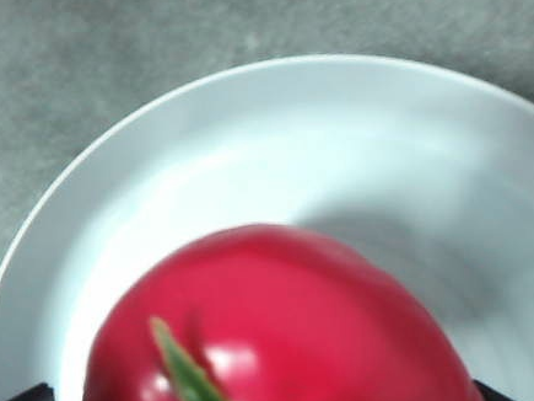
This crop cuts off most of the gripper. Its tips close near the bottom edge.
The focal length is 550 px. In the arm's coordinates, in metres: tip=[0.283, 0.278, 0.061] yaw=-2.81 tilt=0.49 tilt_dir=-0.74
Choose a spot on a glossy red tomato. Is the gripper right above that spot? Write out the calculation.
Glossy red tomato: at (285, 378)
Spot straight below the gripper: (262, 399)
Error right in the picture ≈ 0.012 m
Error up in the picture ≈ 0.011 m
Picture right, in the arm's axes = (cos(yaw), sin(yaw)) = (cos(-2.81), sin(-2.81)) = (-0.946, -0.326)
Picture up, in the arm's axes = (-sin(yaw), cos(yaw)) = (0.326, -0.946)
Move = error right × picture right + error up × picture up = 0.012 × (-0.946, -0.326) + 0.011 × (0.326, -0.946) = (-0.008, -0.014) m
Goal = tip + move = (0.283, 0.278) + (-0.008, -0.014) = (0.275, 0.264) m
Length of the move = √((-0.008)² + (-0.014)²) = 0.016 m
Lined up (within 0.02 m)? 0.016 < 0.02, so yes
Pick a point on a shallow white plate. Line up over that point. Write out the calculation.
Shallow white plate: at (161, 181)
Spot straight below the gripper: (262, 399)
Error right in the picture ≈ -0.034 m
Error up in the picture ≈ 0.055 m
Picture right, in the arm's axes = (cos(yaw), sin(yaw)) = (cos(-2.81), sin(-2.81)) = (-0.946, -0.326)
Picture up, in the arm's axes = (-sin(yaw), cos(yaw)) = (0.326, -0.946)
Move = error right × picture right + error up × picture up = -0.034 × (-0.946, -0.326) + 0.055 × (0.326, -0.946) = (0.050, -0.041) m
Goal = tip + move = (0.283, 0.278) + (0.050, -0.041) = (0.333, 0.237) m
Length of the move = √(0.050² + (-0.041)²) = 0.065 m
Lined up before the move (within 0.02 m)? 0.065 ≥ 0.02, so no
